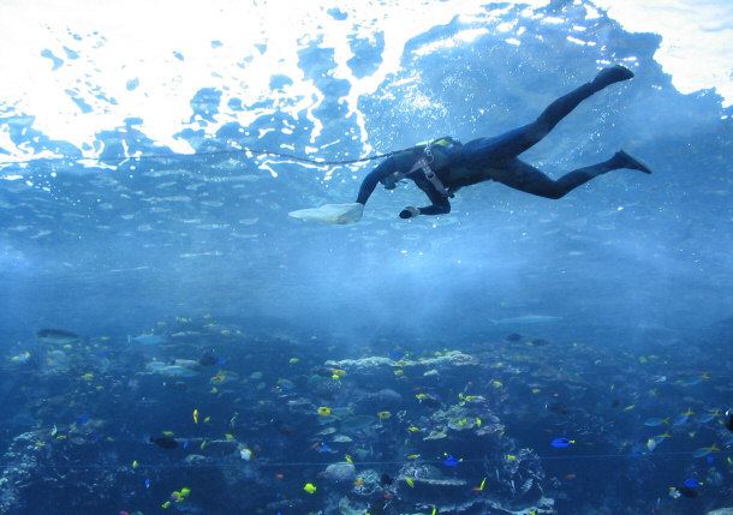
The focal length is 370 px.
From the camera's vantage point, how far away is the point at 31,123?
40.0 ft

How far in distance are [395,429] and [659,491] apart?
350 inches

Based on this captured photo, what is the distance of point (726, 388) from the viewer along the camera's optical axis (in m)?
17.8

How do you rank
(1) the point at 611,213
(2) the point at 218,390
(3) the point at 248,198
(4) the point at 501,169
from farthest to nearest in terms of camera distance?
1. (1) the point at 611,213
2. (3) the point at 248,198
3. (2) the point at 218,390
4. (4) the point at 501,169

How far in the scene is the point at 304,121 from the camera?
45.5ft

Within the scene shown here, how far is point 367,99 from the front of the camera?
1280cm

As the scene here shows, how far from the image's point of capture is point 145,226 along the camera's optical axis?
74.4 ft

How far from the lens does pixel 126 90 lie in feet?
37.2

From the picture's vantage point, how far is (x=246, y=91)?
1195 centimetres

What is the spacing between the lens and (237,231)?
24391 mm

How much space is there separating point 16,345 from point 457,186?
48.1 meters

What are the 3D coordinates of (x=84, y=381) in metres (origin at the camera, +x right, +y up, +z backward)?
(-13.61, -5.98, -17.95)

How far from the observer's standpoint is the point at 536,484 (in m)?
11.5

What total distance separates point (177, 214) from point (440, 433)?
58.9 ft

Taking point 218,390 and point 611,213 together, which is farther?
point 611,213

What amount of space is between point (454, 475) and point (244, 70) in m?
13.7

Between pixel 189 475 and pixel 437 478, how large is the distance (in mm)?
7759

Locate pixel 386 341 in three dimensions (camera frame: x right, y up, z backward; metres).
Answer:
(1.71, -7.25, -32.06)

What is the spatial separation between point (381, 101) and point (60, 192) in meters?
15.9

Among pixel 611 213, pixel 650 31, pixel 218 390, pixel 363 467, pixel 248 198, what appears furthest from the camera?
pixel 611 213

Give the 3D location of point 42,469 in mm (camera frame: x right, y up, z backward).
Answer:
(-10937, -7183, -12555)

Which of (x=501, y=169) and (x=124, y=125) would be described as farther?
(x=124, y=125)

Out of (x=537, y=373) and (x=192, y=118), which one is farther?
(x=537, y=373)
